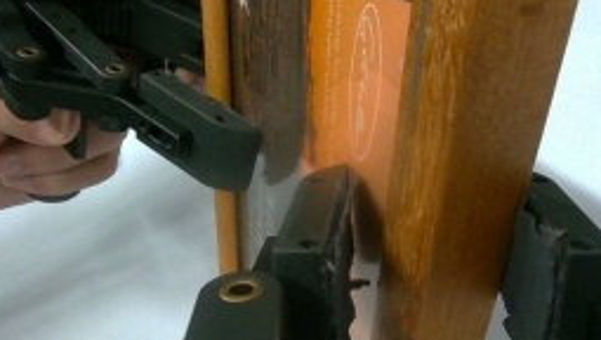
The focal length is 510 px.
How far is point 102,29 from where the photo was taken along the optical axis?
0.672 feet

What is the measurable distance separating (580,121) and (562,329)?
7.98 inches

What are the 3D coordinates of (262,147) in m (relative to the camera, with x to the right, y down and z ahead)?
(-0.011, -0.007, 0.158)

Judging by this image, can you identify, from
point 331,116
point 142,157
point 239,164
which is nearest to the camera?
point 331,116

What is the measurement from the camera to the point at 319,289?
72mm

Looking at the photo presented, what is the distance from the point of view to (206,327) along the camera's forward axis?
0.063 metres

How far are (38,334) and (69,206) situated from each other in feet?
0.355

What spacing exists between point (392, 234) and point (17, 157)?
0.624ft

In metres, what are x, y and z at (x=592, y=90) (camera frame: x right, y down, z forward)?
(0.154, -0.042, 0.253)

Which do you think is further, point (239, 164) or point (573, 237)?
point (239, 164)

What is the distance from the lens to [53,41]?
17.5 cm

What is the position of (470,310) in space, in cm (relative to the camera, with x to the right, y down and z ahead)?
(3.0, 2.5, 8.7)

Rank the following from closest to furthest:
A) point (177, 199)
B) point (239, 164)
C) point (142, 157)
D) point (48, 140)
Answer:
point (239, 164) → point (48, 140) → point (177, 199) → point (142, 157)

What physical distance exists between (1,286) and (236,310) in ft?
1.076

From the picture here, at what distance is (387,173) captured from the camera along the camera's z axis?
0.281ft

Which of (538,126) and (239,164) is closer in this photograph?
(538,126)

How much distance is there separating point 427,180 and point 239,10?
9.8 cm

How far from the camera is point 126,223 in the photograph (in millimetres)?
336

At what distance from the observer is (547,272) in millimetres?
72

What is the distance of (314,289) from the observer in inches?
2.84

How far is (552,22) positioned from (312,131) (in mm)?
58

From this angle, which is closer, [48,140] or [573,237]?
[573,237]

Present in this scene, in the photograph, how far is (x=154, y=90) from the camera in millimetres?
158
